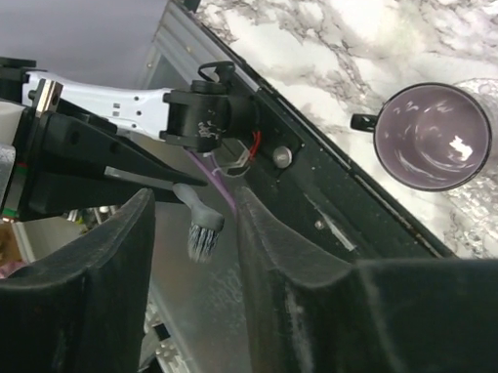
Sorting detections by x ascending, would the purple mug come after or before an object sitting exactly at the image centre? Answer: after
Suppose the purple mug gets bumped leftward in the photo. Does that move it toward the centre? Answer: yes
